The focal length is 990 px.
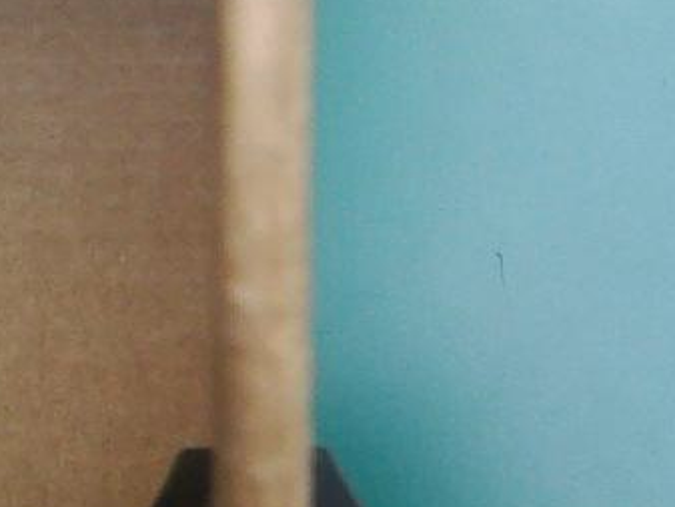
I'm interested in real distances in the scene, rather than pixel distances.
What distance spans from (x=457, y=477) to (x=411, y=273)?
0.242ft

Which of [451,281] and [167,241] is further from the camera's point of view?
[451,281]

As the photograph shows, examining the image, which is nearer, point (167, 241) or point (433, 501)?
point (167, 241)

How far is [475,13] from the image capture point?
1.292 feet

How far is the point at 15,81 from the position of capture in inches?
5.51

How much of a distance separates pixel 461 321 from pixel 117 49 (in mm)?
234

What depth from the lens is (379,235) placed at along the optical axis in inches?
14.50

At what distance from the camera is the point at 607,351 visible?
34.7cm

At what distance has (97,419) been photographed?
146 millimetres

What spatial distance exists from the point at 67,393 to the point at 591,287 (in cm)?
24.5

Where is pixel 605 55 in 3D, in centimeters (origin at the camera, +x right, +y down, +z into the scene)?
(9.9, -7.4, 38.2)

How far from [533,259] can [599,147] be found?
0.05 metres

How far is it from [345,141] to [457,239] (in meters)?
0.06

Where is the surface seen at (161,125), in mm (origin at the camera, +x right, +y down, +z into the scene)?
(-26, -19, 142)

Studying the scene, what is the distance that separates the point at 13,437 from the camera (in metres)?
0.14

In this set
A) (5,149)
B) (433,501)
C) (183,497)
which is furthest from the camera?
(433,501)

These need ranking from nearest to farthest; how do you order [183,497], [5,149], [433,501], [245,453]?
[245,453] → [183,497] → [5,149] → [433,501]

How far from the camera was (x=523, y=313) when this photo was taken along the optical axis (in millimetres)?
354

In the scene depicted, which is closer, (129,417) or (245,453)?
(245,453)

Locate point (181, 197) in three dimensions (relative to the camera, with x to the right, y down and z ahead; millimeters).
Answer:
(-23, -8, 143)

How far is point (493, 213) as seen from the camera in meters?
0.37

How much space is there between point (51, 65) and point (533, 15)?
28.3 centimetres

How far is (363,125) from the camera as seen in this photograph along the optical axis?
1.254 ft
